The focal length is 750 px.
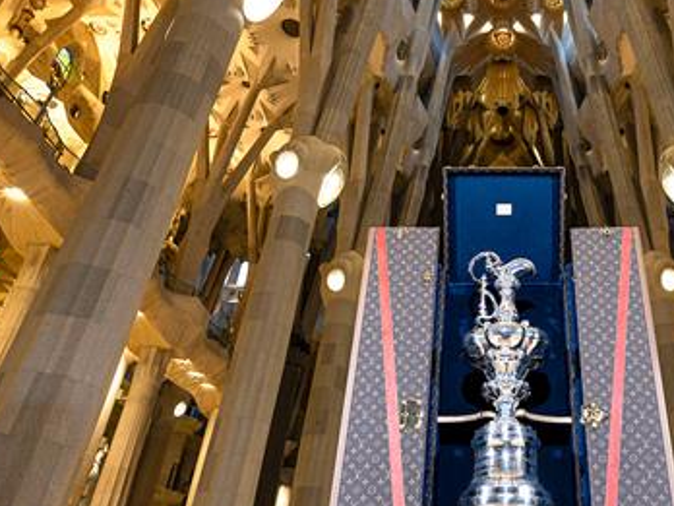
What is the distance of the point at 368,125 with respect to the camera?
69.1 feet

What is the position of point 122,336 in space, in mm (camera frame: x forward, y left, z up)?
(8240, 2073, -851)

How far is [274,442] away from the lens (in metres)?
24.2

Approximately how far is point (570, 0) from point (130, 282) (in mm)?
19670

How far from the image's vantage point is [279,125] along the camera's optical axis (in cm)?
2211

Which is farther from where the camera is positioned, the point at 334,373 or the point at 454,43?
the point at 454,43

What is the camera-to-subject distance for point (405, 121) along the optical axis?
2264 cm

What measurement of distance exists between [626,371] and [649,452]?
0.52 metres

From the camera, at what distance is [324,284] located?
726 inches

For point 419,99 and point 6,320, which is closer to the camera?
point 6,320

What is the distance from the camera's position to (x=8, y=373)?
25.0ft

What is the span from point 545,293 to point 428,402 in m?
1.30

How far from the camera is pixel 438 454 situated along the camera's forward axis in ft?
16.4

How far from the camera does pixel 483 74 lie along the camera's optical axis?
3095 cm

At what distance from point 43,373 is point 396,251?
4050 mm

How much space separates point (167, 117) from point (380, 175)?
493 inches

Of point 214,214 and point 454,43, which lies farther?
point 454,43

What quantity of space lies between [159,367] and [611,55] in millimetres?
14471

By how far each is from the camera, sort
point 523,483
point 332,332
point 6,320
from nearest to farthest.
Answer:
point 523,483
point 6,320
point 332,332

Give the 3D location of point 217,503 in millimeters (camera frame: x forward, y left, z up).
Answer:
(11770, 1676, -3735)

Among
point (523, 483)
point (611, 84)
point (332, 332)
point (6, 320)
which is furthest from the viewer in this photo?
point (611, 84)

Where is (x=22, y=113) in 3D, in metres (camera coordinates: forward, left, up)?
(14.07, 5.06, 2.32)

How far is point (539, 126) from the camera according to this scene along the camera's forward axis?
1257 inches
